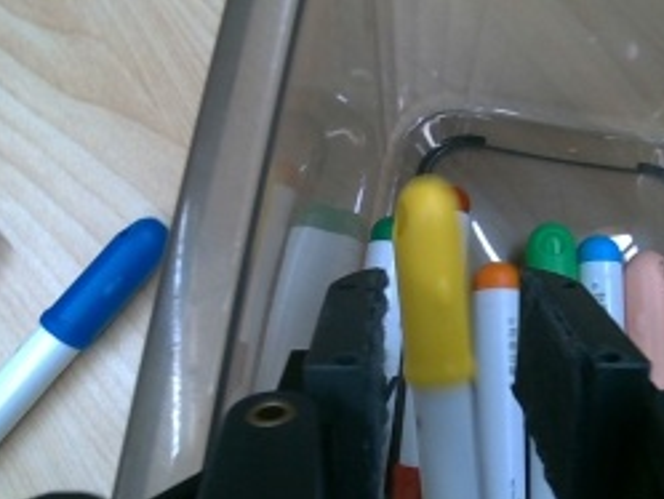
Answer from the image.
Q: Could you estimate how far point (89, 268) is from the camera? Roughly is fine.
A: Roughly 8 in.
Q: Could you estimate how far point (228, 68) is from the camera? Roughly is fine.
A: Roughly 3 in.
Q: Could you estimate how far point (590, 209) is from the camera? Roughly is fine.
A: Roughly 8 in.
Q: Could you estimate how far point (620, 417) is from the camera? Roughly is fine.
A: Roughly 3 in.
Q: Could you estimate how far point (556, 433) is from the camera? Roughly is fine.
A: Roughly 3 in.
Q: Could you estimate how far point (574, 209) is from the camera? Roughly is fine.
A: Roughly 8 in.
